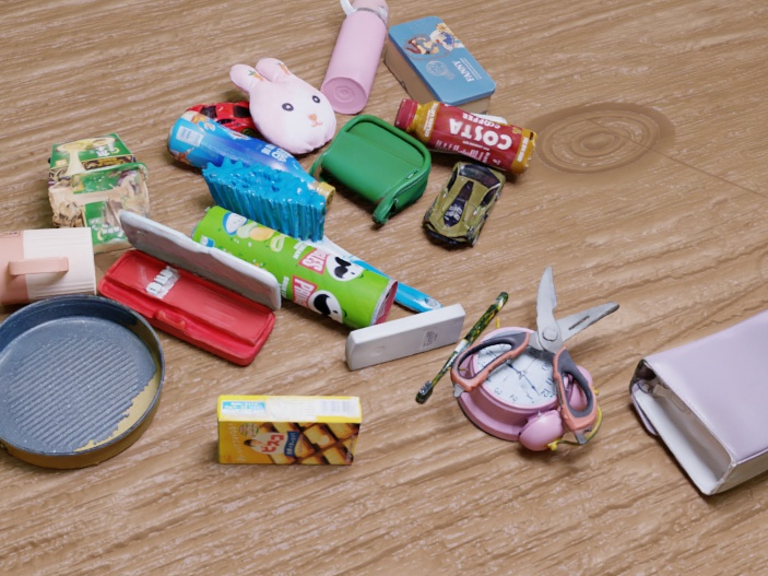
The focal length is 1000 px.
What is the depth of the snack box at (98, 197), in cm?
118.4
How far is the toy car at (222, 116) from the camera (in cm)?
131.8
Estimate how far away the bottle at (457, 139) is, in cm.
126.3
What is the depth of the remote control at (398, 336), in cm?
109.7
